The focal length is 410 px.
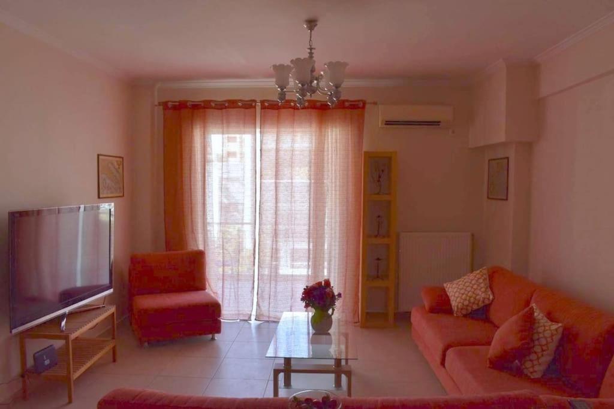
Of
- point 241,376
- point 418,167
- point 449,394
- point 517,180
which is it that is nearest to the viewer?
point 449,394

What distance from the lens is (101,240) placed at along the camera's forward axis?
3564 mm

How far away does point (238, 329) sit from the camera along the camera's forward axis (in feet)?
14.2

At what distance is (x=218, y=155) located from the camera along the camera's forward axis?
451 centimetres

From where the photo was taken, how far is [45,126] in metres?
3.18

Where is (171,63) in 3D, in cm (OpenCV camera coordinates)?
(-126, -132, 386)

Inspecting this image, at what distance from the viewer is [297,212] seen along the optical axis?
14.8 ft

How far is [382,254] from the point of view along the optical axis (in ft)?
15.3

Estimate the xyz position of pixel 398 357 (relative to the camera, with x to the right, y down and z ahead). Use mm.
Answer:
(803, 1342, 3641)

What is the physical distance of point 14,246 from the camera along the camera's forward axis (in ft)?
8.68

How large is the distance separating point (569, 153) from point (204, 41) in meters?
3.00

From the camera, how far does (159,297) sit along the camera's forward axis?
13.1 feet

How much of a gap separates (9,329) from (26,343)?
429 millimetres

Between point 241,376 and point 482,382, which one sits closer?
point 482,382

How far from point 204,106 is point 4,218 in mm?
2255

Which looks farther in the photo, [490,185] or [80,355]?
[490,185]

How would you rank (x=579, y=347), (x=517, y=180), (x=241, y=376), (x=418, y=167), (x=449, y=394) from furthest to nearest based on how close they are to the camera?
(x=418, y=167) → (x=517, y=180) → (x=241, y=376) → (x=449, y=394) → (x=579, y=347)

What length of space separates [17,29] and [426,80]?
12.0ft

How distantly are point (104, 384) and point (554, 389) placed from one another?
3032 mm

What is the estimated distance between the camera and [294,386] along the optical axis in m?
3.09

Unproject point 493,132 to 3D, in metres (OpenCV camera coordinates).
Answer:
(1.78, -0.70, 3.97)

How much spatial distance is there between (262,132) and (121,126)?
1.48 metres
